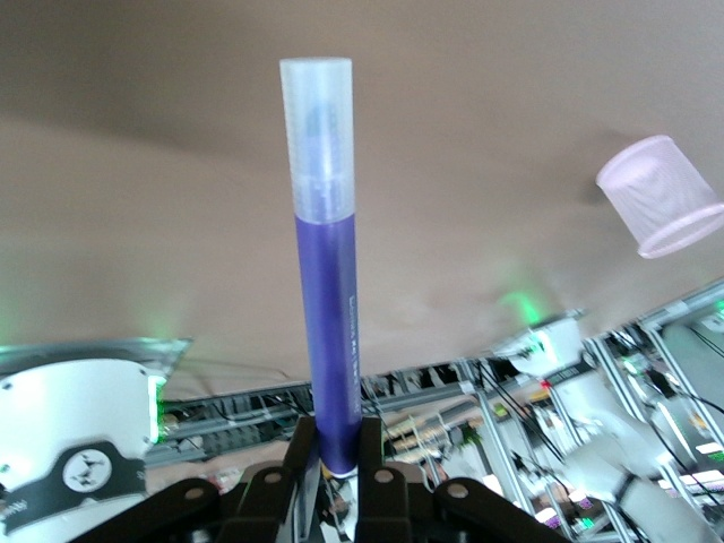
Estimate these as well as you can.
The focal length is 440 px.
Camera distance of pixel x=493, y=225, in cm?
50.2
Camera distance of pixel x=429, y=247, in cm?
49.5
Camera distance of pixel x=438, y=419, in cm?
205.5
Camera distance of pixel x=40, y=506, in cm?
40.1
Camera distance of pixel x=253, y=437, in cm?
137.3
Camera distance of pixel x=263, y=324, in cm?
53.2
